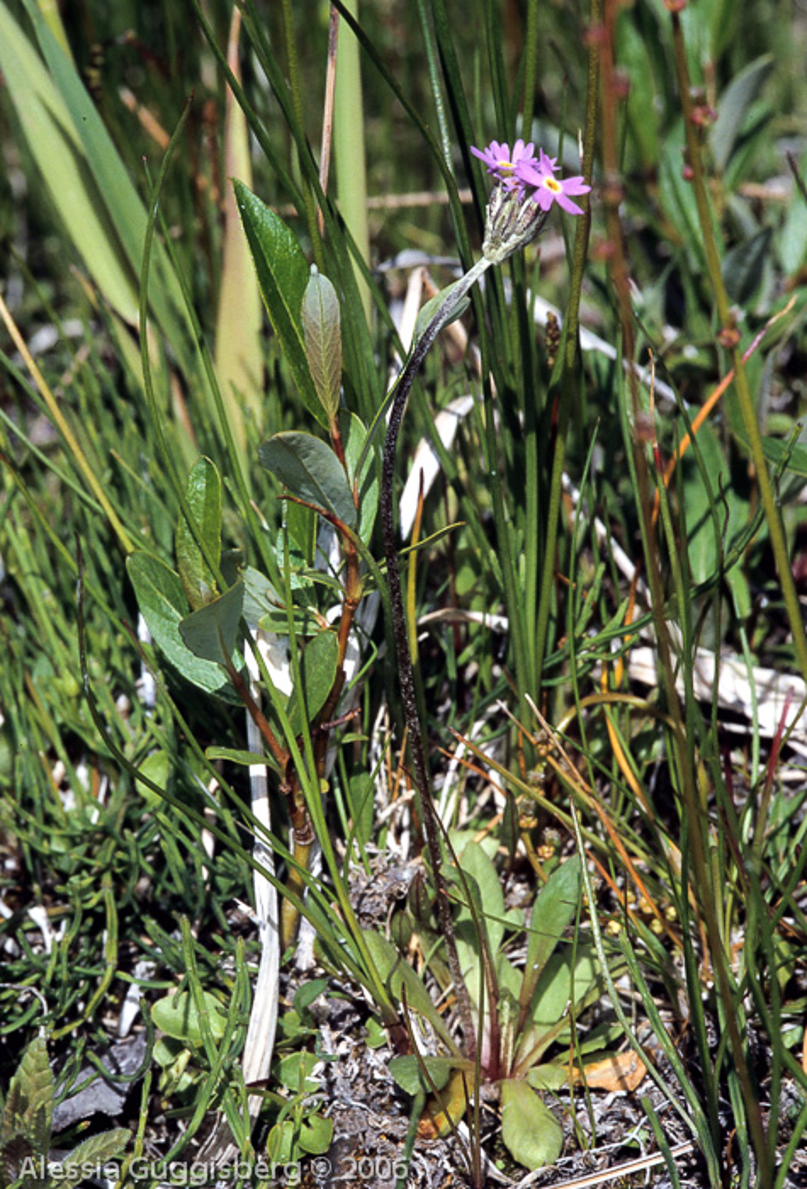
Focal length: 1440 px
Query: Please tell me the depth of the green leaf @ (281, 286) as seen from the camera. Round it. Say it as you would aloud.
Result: Twenty-eight centimetres
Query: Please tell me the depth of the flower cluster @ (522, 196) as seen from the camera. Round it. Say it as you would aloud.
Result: Twenty-five centimetres
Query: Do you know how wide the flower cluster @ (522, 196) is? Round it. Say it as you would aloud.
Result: Two centimetres
